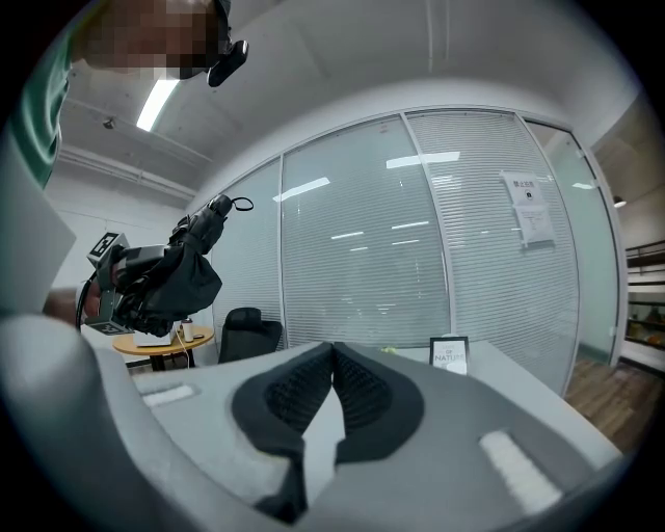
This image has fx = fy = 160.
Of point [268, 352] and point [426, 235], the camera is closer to point [426, 235].
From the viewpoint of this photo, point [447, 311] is 29.1 inches away.
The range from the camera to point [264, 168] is 54.3 inches.
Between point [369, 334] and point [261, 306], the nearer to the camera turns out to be point [369, 334].
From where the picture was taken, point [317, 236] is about 42.3 inches away.
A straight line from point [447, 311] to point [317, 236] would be 36.8 inches long.
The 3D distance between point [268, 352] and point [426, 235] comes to 49.6 inches.
